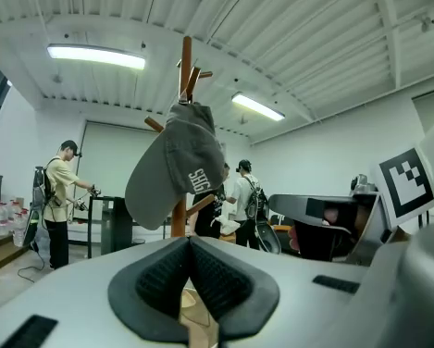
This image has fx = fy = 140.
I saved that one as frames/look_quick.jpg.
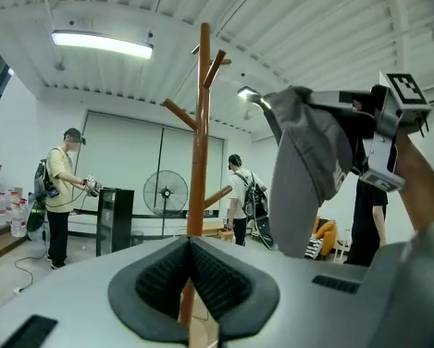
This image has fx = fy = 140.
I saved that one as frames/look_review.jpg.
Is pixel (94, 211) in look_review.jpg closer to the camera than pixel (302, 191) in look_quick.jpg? yes
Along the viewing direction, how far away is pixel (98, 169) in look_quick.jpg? roughly 2.70 m
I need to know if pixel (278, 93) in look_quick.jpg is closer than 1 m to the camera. no
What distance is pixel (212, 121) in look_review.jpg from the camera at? roughly 4.21 m
